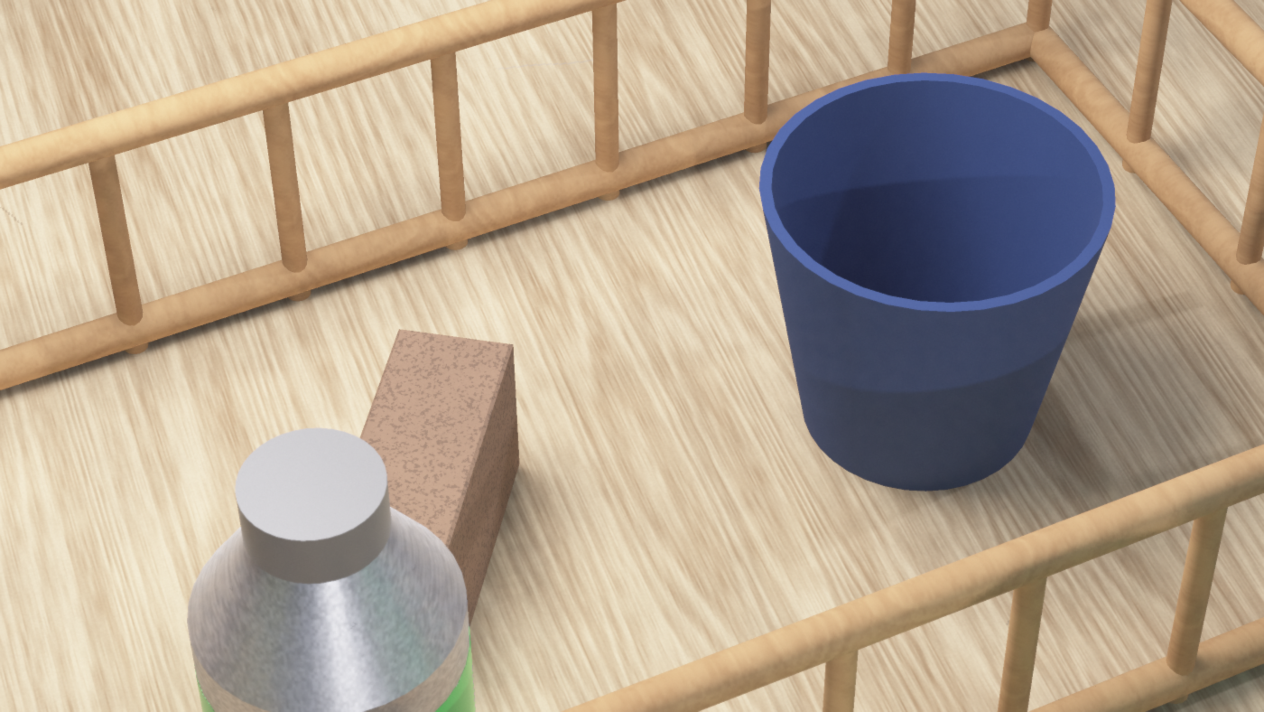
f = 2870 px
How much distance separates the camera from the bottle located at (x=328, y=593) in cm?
Roughly 56.9 cm.

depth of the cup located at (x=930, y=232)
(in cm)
Roughly 75.2 cm.

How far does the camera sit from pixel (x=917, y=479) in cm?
Roughly 72.7 cm.

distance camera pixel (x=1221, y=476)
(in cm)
Roughly 62.9 cm.

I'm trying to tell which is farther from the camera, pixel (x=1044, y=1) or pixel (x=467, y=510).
Pixel (x=1044, y=1).

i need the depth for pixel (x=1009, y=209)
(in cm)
Roughly 73.8 cm.

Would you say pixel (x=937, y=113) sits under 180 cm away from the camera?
Yes.

